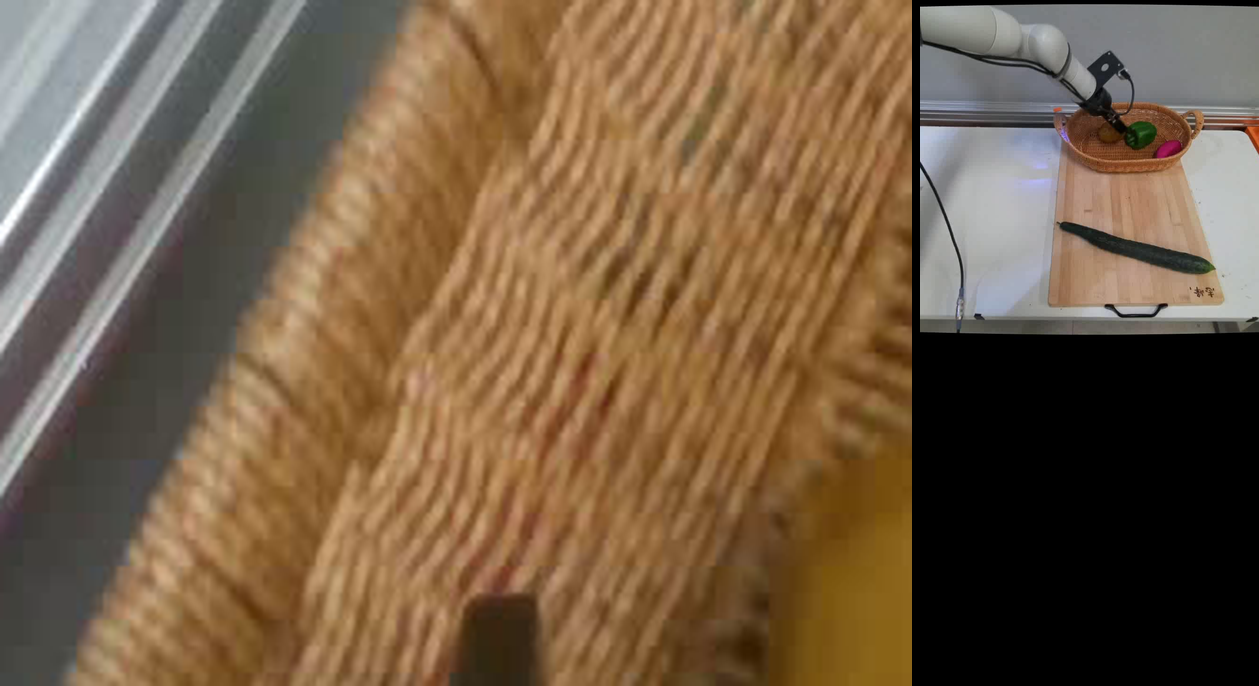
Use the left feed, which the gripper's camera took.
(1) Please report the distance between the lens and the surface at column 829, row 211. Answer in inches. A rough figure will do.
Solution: 11 inches.
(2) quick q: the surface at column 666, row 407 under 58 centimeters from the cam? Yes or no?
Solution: Yes.
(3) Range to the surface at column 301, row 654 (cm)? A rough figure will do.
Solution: 24 centimeters.
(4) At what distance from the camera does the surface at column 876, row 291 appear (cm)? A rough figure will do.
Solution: 27 centimeters.
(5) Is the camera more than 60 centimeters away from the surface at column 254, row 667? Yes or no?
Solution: No.
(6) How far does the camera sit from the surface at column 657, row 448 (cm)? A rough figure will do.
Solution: 26 centimeters.
